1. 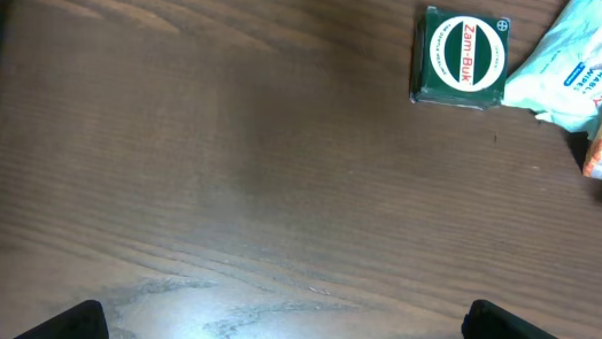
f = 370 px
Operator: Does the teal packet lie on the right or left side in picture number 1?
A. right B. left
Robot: A. right
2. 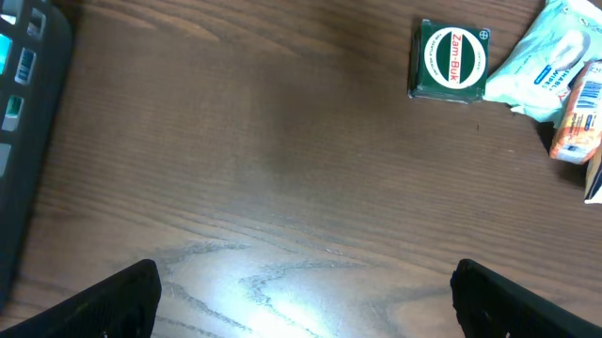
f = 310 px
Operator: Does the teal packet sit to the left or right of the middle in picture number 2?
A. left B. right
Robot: B. right
